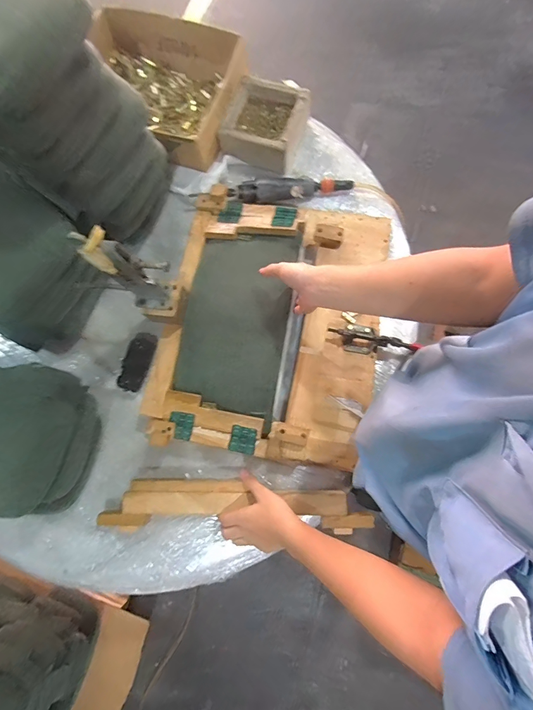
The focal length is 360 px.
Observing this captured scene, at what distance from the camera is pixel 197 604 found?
133.0 cm

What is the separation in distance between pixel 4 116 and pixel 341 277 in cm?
48.1

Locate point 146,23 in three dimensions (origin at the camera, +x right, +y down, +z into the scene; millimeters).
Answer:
(-290, -800, 862)

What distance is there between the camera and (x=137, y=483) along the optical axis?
677 millimetres

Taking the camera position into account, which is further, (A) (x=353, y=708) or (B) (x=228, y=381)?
(A) (x=353, y=708)

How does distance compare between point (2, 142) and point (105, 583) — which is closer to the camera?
point (2, 142)

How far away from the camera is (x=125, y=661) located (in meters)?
1.354

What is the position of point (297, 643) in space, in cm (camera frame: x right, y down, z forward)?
(11.2, 104.8, 129.7)

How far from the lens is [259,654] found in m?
1.311

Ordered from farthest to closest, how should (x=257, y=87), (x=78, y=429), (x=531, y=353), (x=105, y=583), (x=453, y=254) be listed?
1. (x=257, y=87)
2. (x=105, y=583)
3. (x=78, y=429)
4. (x=453, y=254)
5. (x=531, y=353)

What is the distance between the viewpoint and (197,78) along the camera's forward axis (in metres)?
0.894

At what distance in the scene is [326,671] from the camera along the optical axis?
124.9 cm

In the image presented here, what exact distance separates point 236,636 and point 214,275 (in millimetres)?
1349

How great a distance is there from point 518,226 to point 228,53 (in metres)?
0.830

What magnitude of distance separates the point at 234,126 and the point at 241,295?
1.340ft

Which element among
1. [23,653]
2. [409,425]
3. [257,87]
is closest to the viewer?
[409,425]

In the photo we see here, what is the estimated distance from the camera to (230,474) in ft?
2.282

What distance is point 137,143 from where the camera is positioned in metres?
0.636

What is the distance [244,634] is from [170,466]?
3.358 ft

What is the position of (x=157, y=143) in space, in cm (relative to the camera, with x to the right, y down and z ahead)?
(-21.3, -41.2, 69.7)

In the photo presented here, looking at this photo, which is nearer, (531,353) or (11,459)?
(531,353)

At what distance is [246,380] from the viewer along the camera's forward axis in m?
0.671

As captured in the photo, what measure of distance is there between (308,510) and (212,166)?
0.766 meters
